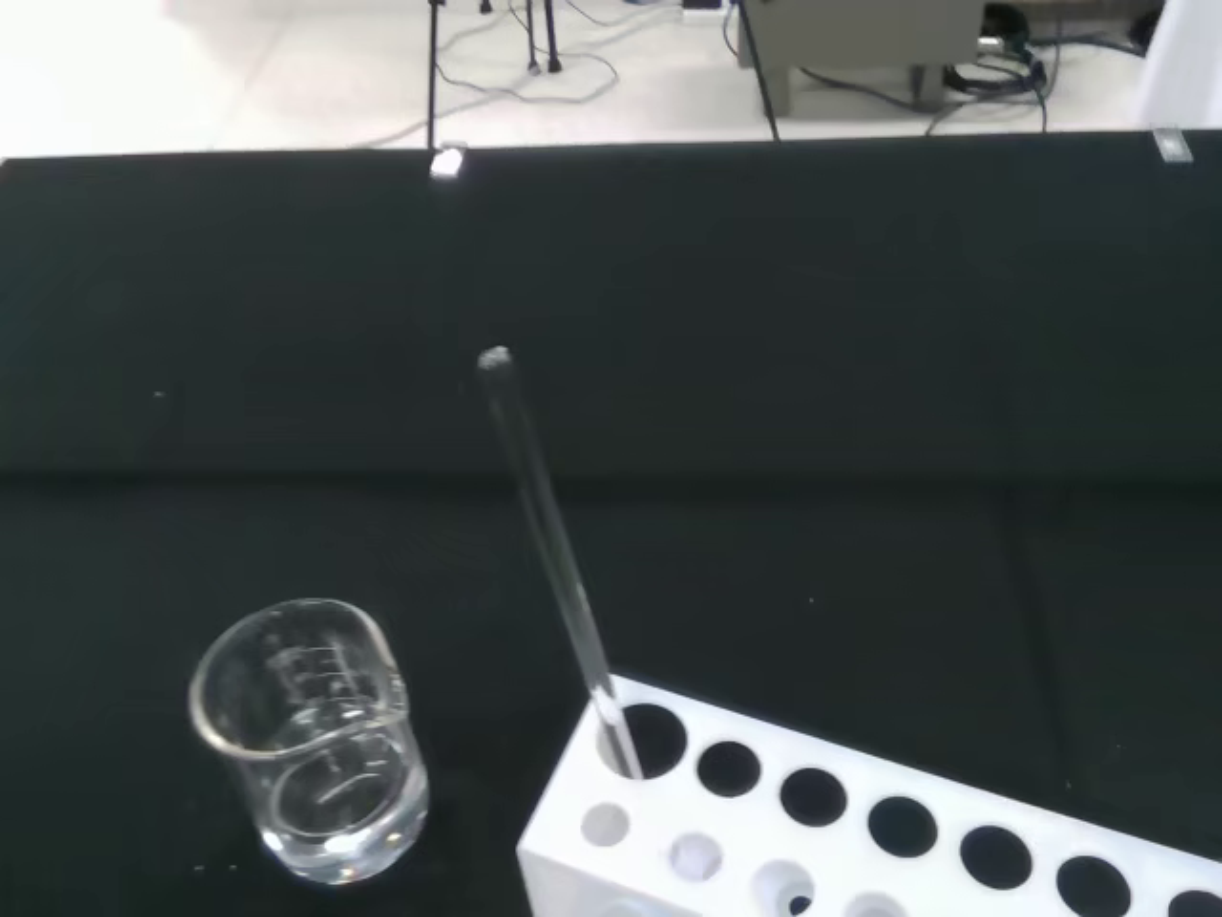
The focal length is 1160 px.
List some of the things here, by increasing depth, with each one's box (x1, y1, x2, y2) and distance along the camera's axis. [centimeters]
- glass stirring rod: [477, 348, 643, 779], 29.8 cm
- white test tube rack: [517, 678, 1222, 917], 37.2 cm
- clear glass beaker: [189, 600, 428, 885], 46.7 cm

